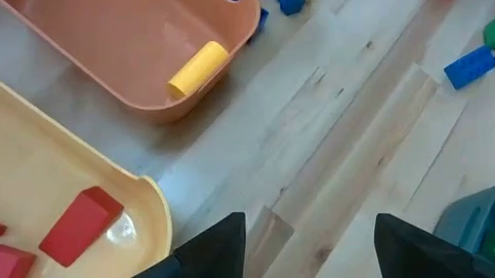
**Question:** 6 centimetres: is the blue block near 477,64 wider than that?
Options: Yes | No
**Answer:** No

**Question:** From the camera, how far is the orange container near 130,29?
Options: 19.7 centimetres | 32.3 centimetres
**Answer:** 32.3 centimetres

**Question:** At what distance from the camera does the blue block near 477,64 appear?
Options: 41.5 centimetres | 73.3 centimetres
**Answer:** 41.5 centimetres

